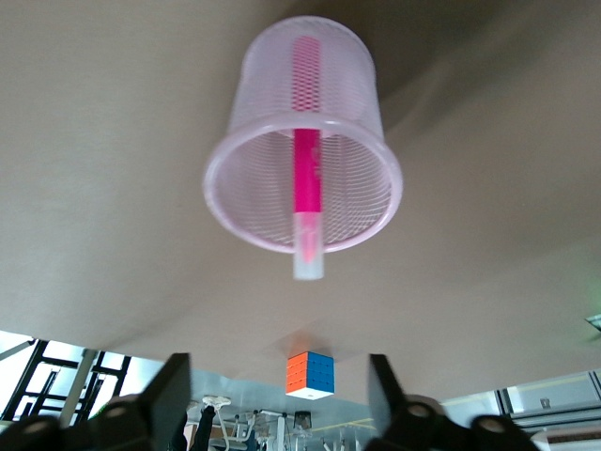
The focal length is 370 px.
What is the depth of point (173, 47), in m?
0.21
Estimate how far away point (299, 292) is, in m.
0.44
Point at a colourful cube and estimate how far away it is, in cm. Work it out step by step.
Position in the image: (310, 375)
Endpoints: (286, 375), (334, 375)
Size in pixels = 334 − 286 = 48 px
True size ≈ 8.4 cm
Depth = focal length × true size ÷ size in pixels = 370 × 8.4 ÷ 48 = 64.8 cm
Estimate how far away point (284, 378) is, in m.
0.74
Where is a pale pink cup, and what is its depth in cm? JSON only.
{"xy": [366, 141], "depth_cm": 13.5}
